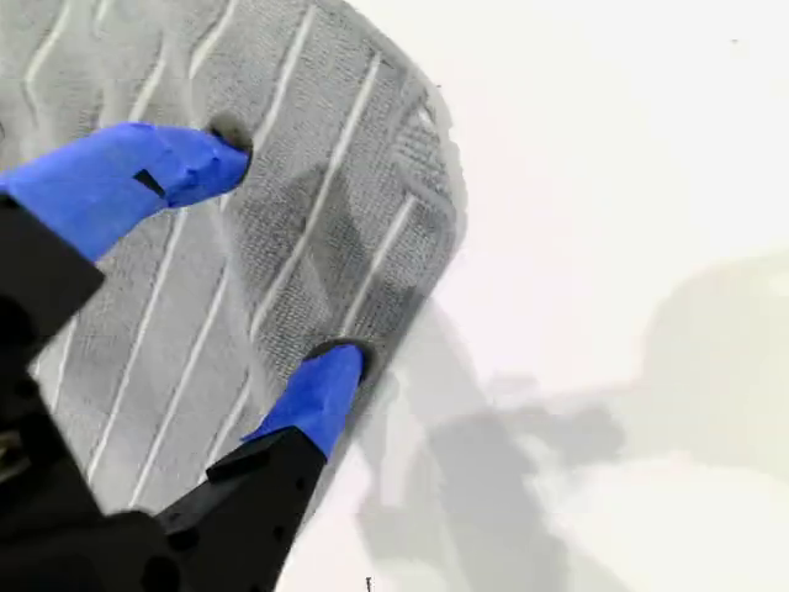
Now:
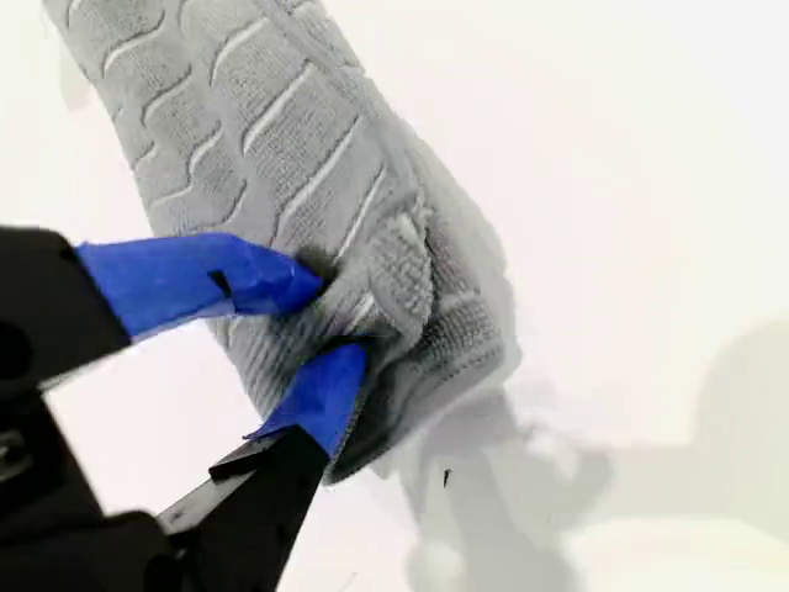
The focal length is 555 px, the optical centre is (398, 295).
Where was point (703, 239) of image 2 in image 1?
[486, 350]
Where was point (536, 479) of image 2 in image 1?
[428, 564]
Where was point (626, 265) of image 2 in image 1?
[442, 377]
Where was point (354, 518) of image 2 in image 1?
out of view
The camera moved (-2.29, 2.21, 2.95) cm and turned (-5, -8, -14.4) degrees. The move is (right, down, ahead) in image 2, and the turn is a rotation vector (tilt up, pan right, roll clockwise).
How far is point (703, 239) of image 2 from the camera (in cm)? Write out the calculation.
Same point in image 1: (486, 350)
Lens distortion: small
With the camera's turn undone = (486, 350) rotated by (5, 8, 14.4) degrees = (555, 333)
Shift in x = 555 - 703 = -148 px
Pixels from centre = 555 - 398 = 157 px
Depth = (focal length * move right - pixels from centre * move ahead) / shift = (555 * (-2.29) - 157 * 2.95) / (-148) = (-1270.95 - 463.15) / (-148) = -1734.1 / (-148) = 11.7 cm
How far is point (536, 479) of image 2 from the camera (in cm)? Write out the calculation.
Same point in image 1: (428, 564)
Lens distortion: small
With the camera's turn undone = (428, 564) rotated by (5, 8, 14.4) degrees = (443, 517)
Shift in x = 443 - 536 = -93 px
Pixels from centre = 443 - 398 = 45 px
Depth = (focal length * move right - pixels from centre * move ahead) / shift = (555 * (-2.29) - 45 * 2.95) / (-93) = (-1270.95 - 132.75) / (-93) = -1403.7 / (-93) = 15.1 cm
